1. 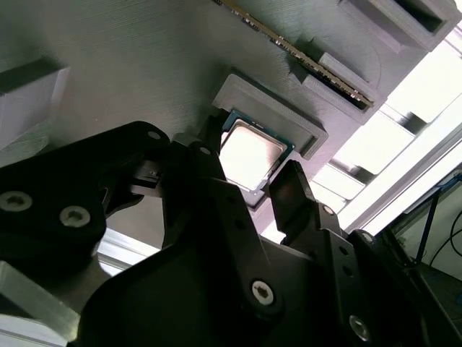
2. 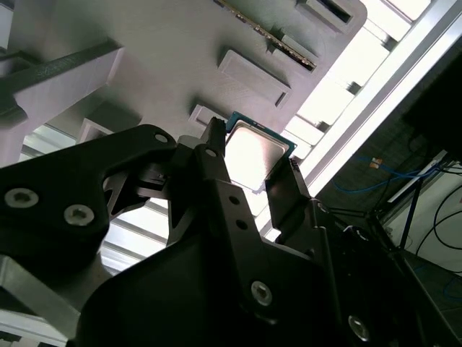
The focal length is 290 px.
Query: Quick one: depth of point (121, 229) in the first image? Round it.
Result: It's about 20 cm away.
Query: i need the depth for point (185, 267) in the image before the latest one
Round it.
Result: Approximately 7 cm.
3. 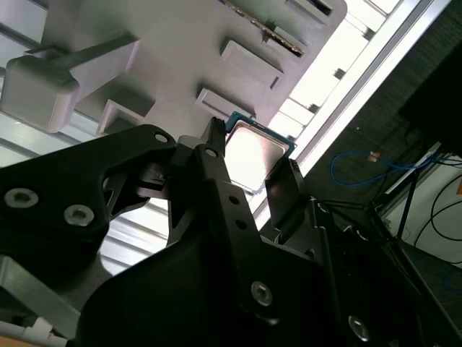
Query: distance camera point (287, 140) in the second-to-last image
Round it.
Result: Looks like 15 cm.
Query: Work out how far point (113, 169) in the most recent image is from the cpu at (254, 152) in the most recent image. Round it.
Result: It comes to 8 cm.
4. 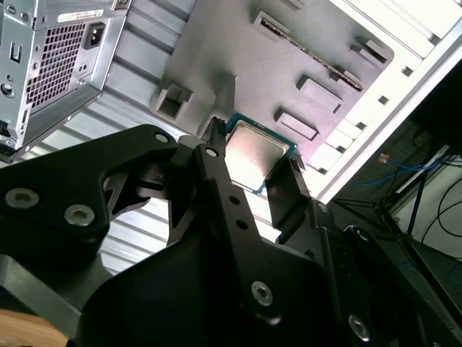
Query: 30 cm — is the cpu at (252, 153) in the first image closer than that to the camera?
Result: yep
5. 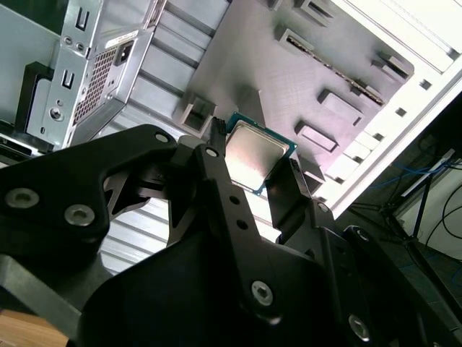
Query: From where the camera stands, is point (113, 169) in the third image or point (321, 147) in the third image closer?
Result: Point (113, 169) in the third image is closest.
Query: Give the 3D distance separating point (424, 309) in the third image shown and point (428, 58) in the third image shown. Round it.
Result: My estimate is 125 cm.
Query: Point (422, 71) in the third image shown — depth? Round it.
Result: The camera is 107 cm from point (422, 71) in the third image shown.
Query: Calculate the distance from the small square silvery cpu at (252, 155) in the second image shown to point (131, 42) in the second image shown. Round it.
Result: That's roughly 14 cm.
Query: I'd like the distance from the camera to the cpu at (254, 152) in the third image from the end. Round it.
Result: About 15 cm.
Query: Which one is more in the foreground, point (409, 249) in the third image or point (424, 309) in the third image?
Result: Point (424, 309) in the third image sits closer.
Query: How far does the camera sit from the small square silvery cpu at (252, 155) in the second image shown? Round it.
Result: 15 cm.
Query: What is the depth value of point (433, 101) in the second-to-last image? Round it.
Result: Estimated at 116 cm.
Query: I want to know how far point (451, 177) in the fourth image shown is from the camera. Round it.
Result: Close to 124 cm.
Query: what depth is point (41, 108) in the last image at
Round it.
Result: Approximately 19 cm.
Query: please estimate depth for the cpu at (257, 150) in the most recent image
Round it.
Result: Close to 15 cm.
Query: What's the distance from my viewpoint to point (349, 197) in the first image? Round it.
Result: Maybe 19 cm.
